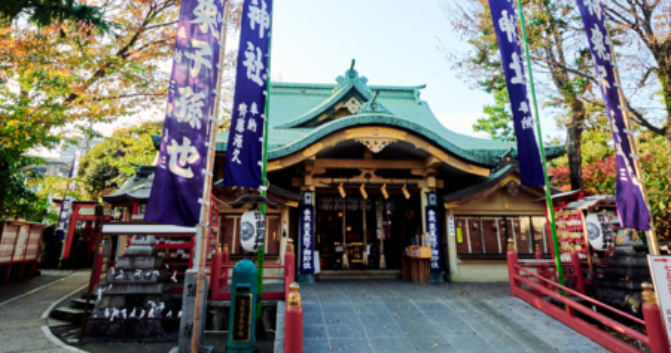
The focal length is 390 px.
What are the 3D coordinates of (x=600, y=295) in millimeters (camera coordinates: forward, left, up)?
(10377, -7048, -3145)

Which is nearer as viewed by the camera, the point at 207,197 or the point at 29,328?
the point at 207,197

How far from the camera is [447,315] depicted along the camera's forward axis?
28.1 ft

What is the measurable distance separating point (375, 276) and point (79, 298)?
8.87 meters

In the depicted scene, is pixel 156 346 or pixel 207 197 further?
pixel 156 346

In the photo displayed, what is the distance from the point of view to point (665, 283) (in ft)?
19.7

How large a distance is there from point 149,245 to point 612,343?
9.35m

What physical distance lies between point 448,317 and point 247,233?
454 centimetres

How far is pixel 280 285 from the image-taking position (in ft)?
37.0

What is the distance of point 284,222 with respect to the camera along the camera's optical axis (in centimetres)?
1317

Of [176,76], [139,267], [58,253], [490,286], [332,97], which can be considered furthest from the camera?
[58,253]

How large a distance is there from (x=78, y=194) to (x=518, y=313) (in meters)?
23.1

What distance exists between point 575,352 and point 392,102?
1556cm

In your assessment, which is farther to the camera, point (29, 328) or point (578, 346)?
point (29, 328)

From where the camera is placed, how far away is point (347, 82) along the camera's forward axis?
16.1 meters

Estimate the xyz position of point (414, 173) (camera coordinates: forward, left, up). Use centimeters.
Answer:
(1373, -279, 13)

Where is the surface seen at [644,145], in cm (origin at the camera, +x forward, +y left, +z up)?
(1822, -1484, 151)

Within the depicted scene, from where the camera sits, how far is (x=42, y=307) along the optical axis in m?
11.2

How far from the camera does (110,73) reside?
43.9ft

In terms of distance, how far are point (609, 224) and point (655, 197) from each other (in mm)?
2505

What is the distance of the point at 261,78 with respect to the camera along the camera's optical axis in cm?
744

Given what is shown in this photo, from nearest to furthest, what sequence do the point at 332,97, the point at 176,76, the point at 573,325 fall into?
1. the point at 176,76
2. the point at 573,325
3. the point at 332,97

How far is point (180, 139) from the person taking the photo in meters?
6.10
